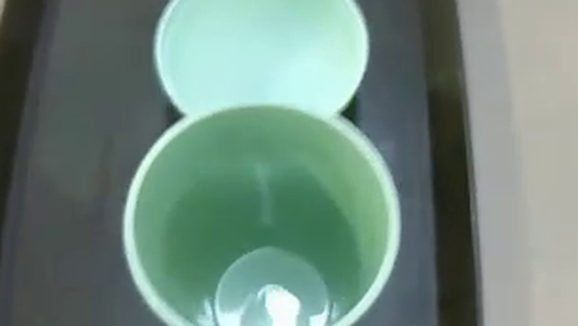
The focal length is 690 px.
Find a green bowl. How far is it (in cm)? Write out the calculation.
Position in the image: (262, 29)
Edge pixels: (156, 36), (366, 36)
Apparent size = 366 - 156 = 210 px
Real size ≈ 11.3 cm
Depth = focal length * real size / apparent size = 690 * 11.3 / 210 = 37.1 cm
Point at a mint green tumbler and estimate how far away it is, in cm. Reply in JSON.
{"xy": [262, 209], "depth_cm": 31.7}
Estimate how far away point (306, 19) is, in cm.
39.0
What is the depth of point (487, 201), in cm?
38.8
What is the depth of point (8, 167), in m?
0.40
